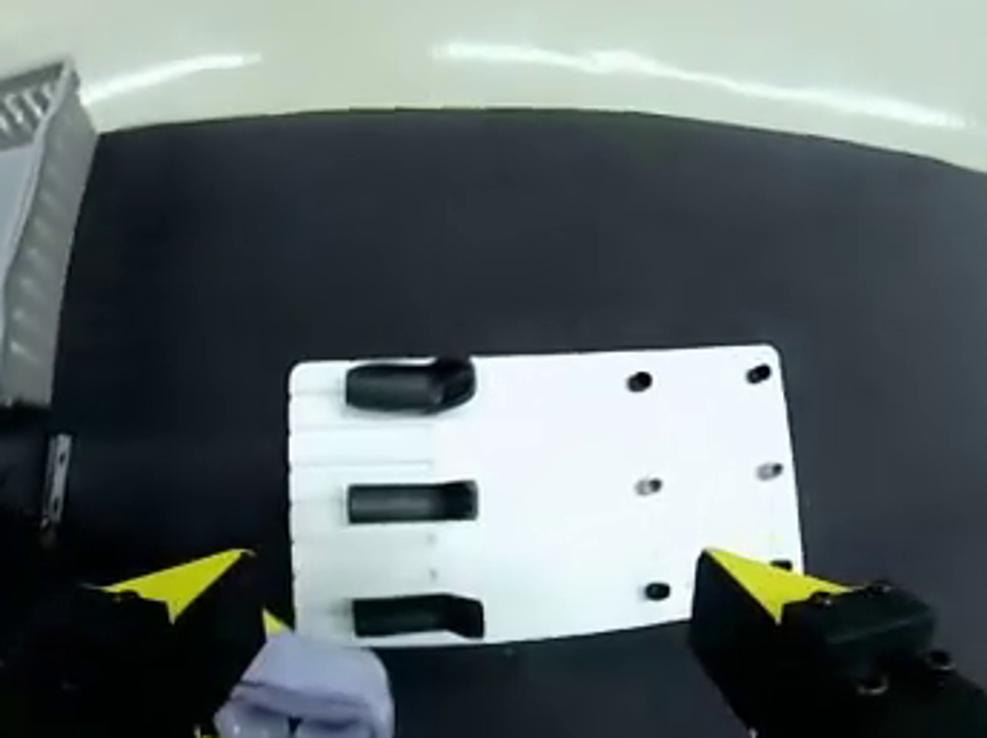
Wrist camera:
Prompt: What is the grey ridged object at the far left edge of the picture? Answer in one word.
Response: Crate

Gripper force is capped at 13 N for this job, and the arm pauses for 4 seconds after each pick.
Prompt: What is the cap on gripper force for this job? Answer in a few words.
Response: 13 N

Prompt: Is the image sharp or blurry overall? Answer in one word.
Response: Blurry

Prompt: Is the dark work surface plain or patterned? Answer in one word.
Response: Plain

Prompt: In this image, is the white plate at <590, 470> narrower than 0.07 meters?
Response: no

